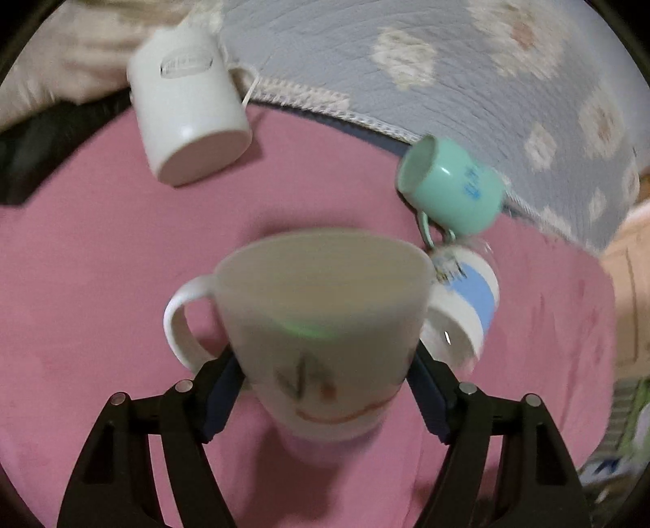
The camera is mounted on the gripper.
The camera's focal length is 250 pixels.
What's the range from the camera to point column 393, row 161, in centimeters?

Along the camera's viewing axis, point column 393, row 161 is 26.6 centimeters out.

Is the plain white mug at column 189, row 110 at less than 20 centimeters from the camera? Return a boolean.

true

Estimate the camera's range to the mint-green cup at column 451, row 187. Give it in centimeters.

The mint-green cup at column 451, row 187 is at a depth of 19.7 centimeters.

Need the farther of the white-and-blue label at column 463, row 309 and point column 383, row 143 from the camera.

Between the white-and-blue label at column 463, row 309 and point column 383, row 143, the object deeper in the scene is point column 383, row 143.

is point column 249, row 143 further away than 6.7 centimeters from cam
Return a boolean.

true

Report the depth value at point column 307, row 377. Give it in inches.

The camera is separated from point column 307, row 377 by 3.2 inches.

